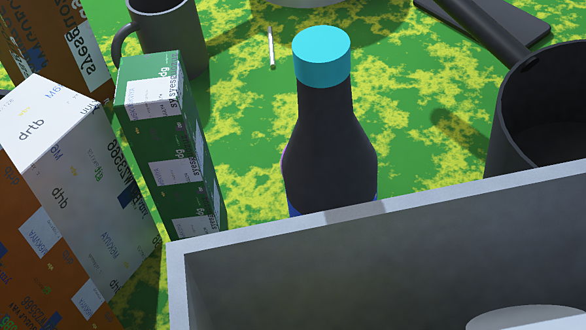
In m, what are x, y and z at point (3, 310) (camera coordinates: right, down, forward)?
(-0.147, 0.074, 0.317)

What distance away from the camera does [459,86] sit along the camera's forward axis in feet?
2.027

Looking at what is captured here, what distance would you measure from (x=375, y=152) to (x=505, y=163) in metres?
0.129

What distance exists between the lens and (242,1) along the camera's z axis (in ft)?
2.442

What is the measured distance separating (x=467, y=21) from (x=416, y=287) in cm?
25.1

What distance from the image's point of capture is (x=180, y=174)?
427 mm

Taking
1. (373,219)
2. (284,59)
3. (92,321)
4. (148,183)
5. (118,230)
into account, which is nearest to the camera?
(373,219)

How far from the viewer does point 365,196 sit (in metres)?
0.381

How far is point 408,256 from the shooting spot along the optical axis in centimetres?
35.8

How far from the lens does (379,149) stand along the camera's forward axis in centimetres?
57.4

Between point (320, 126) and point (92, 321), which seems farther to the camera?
point (92, 321)

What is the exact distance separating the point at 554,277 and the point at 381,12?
390mm

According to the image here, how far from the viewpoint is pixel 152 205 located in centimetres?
55.6

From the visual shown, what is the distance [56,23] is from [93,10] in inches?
8.42

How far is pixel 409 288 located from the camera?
1.271 ft

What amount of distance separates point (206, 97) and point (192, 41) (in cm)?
5.8

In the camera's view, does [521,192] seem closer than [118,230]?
Yes

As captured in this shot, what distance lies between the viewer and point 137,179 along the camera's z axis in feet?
1.895

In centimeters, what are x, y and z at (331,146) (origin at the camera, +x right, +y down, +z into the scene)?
(2.2, -1.0, 35.2)

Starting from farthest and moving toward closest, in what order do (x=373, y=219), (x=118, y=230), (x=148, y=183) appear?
1. (x=118, y=230)
2. (x=148, y=183)
3. (x=373, y=219)

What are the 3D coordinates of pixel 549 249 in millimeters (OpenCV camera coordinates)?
(157, 51, 382)

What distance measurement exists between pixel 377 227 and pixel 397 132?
269 mm

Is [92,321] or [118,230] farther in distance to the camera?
[118,230]
